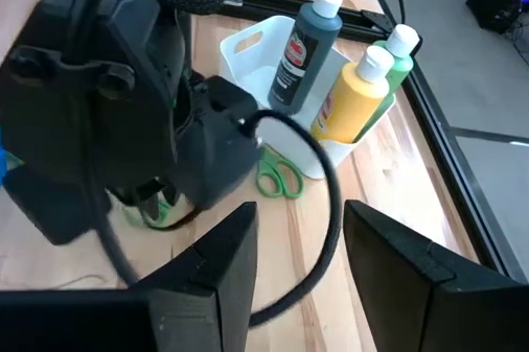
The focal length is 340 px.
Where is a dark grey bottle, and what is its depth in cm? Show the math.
Location: (317, 26)
Opposite edges: (288, 42), (323, 60)
Span in the image = √((323 − 288)² + (60 − 42)²) = 39 px
Real span ≈ 4.5 cm
Depth = focal length × real span / span in the image = 340 × 4.5 / 39 = 39.2 cm
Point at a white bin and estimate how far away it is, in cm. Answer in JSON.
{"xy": [248, 65], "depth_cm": 46.6}
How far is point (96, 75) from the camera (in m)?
0.112
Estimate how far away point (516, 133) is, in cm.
225.9
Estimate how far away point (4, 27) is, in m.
0.417
